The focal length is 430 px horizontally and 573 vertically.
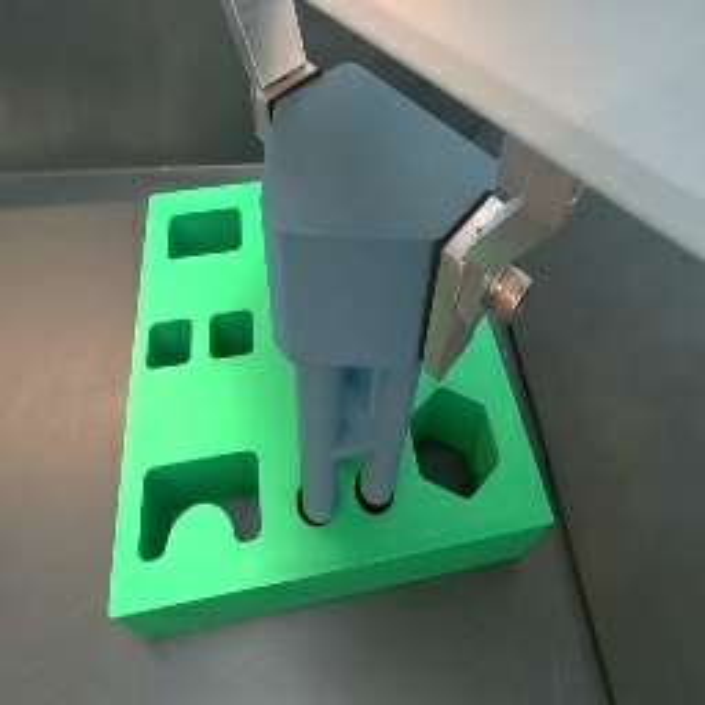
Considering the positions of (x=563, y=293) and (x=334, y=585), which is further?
(x=563, y=293)

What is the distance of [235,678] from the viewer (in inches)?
9.31

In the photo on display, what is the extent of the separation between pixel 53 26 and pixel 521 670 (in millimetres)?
495

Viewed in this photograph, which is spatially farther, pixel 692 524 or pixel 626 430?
pixel 626 430

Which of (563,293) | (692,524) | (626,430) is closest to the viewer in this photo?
(692,524)

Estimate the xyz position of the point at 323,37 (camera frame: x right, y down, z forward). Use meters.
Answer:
(-0.018, -0.208, 0.376)

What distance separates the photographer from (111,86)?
1.250ft

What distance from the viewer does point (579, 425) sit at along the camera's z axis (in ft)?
0.925

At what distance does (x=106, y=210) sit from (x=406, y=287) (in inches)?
14.58

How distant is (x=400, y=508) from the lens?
0.230m

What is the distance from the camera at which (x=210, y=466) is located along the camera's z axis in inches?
9.70

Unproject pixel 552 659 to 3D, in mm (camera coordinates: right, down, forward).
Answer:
(119, 133, 245)

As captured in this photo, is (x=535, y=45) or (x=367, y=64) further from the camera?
(x=367, y=64)

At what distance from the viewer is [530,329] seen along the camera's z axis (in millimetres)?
329

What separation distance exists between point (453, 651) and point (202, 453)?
16.6 cm

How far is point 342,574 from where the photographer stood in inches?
8.70

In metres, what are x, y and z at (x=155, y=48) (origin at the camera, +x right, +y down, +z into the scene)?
(-0.163, -0.198, 0.368)

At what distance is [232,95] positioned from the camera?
0.394 meters

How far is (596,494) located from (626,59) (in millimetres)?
254

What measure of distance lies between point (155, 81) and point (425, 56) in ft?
1.249

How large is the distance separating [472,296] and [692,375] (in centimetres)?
21.2

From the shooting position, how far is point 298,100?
137mm

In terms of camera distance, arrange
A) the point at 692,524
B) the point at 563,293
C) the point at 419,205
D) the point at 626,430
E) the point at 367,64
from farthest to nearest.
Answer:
the point at 367,64 > the point at 563,293 > the point at 626,430 > the point at 692,524 > the point at 419,205
